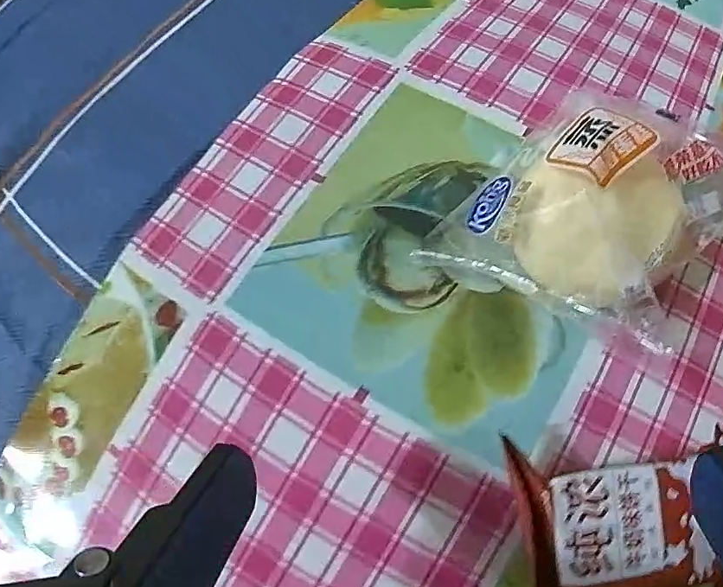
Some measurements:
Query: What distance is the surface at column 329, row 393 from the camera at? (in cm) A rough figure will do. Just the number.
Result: 17
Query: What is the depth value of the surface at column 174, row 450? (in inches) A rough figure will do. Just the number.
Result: 6
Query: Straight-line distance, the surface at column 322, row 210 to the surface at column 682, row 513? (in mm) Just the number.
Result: 155
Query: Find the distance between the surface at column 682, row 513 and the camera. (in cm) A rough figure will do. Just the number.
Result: 12
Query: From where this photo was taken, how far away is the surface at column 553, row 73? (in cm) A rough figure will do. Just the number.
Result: 20
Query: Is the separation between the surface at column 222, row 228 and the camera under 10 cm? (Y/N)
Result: N
